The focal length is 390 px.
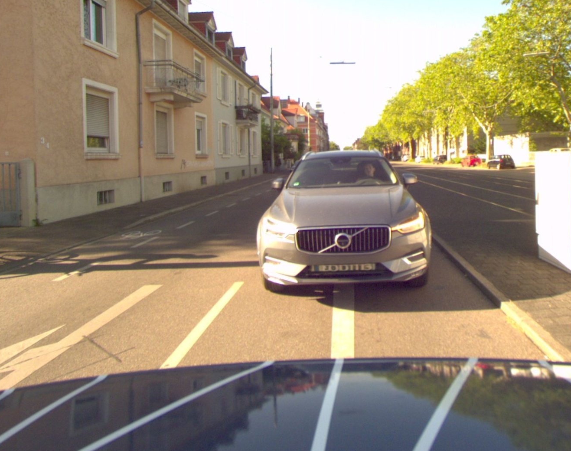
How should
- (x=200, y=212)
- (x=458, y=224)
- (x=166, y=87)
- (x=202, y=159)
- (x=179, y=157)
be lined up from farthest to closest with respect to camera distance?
(x=202, y=159) → (x=179, y=157) → (x=166, y=87) → (x=200, y=212) → (x=458, y=224)

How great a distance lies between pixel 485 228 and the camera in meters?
7.75

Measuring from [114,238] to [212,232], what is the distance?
2129 millimetres

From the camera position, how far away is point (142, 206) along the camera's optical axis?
48.0ft

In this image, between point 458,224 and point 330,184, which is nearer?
point 330,184

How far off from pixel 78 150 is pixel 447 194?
480 inches

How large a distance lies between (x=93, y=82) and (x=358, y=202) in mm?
10267

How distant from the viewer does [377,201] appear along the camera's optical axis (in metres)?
4.94

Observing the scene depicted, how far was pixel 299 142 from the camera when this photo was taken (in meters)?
68.9

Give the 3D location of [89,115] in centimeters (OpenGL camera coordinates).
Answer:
(-568, 332, -1220)

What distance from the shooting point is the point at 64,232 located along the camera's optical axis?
10.3 m

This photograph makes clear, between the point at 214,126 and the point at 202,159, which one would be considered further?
the point at 214,126

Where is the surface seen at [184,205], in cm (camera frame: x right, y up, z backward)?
(-348, 81, -1474)

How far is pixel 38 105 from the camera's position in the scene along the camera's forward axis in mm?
10048

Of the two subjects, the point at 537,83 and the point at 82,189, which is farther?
the point at 537,83

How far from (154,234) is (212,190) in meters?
11.1

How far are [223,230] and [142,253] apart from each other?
2.33 m

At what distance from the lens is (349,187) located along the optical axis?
722 cm

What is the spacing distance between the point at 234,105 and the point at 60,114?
54.2 ft

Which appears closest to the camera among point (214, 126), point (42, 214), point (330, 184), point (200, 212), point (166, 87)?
point (330, 184)

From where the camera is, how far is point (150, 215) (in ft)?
41.1

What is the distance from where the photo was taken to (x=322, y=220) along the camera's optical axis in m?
4.20

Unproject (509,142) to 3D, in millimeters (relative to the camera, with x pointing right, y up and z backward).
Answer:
(27878, 10042, -44691)
